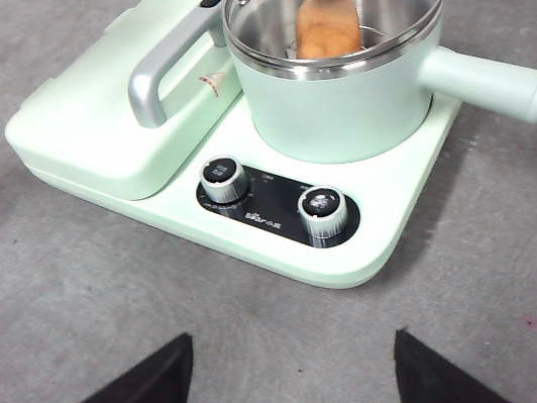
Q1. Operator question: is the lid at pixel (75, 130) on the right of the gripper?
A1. no

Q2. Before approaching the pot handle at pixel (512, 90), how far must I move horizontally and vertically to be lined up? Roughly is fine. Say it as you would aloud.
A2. right by one hundred thirty-six millimetres, up by fifty-five millimetres

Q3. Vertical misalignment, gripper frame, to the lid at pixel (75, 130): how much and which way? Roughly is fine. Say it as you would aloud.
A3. up by eighteen millimetres

